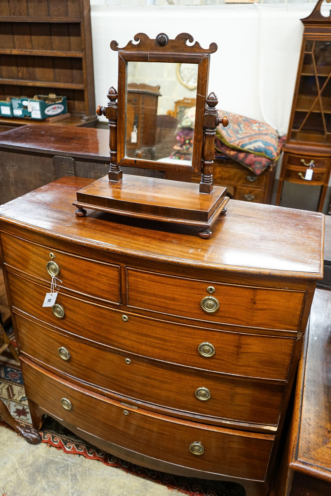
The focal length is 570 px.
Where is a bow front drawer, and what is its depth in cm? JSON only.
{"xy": [158, 336], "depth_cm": 201.8}
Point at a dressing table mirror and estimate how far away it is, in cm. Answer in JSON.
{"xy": [161, 135], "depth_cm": 203.6}
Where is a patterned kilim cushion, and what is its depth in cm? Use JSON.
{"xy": [246, 156], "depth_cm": 365.8}
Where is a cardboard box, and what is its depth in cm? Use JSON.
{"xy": [46, 106], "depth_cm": 414.8}
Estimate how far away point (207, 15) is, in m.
3.934
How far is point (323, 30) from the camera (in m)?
3.548
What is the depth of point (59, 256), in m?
2.044
